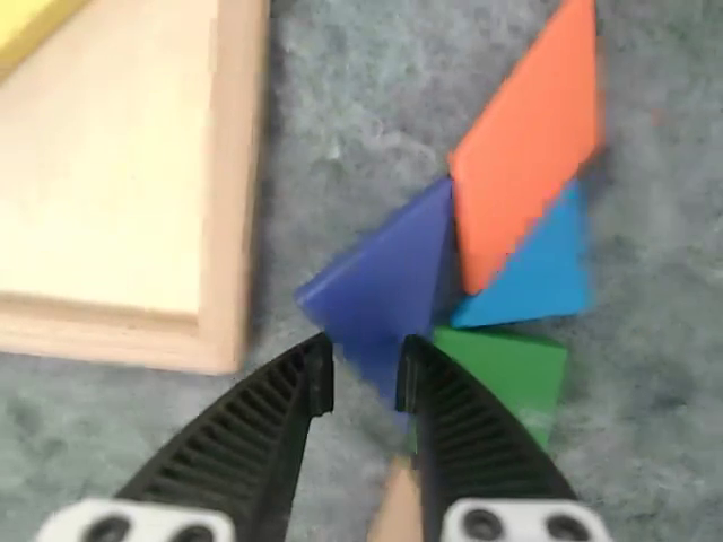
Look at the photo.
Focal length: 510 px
- Give me the depth of point [381, 499].
- 5.7 inches
- Please tell me the depth of point [436, 184] as seen from the camera.
- 4.9 inches
- Can you tell me which is farther away, point [29, 367] or point [212, 515]?
- point [29, 367]
- What is the depth value of point [568, 248]?
- 4.9 inches
- what is distance of point [502, 280] to the camera
- 5.0 inches
- At what distance from the camera does point [334, 430] appear?
- 5.5 inches
